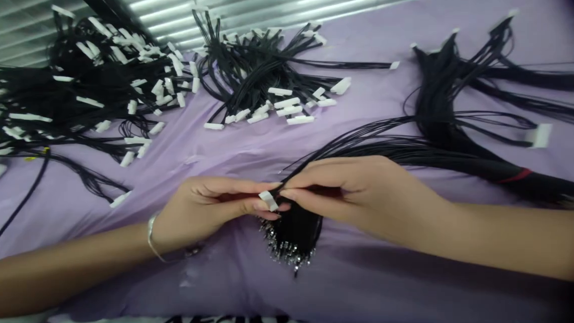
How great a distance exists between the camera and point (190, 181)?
0.12 metres

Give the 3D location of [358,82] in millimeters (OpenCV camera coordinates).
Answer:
(105, -157, 259)

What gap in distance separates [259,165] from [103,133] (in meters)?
0.30

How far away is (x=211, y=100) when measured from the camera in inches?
10.49

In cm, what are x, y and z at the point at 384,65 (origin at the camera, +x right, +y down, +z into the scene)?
(14.7, -19.5, 27.1)

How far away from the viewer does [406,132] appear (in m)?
0.22

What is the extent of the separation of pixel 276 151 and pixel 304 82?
0.16 m

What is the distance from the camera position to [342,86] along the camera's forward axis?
0.795 feet

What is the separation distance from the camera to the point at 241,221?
0.16 m

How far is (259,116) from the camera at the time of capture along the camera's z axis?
0.23 metres

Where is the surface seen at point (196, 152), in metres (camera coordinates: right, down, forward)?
(-0.126, -0.017, 0.202)

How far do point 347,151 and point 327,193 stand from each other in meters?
0.10

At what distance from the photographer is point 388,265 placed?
15.2 centimetres

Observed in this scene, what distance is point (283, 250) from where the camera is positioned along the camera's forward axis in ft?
0.50

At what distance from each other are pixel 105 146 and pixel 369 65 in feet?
1.54

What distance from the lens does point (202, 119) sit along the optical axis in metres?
0.24

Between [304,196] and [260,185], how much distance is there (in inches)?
1.48
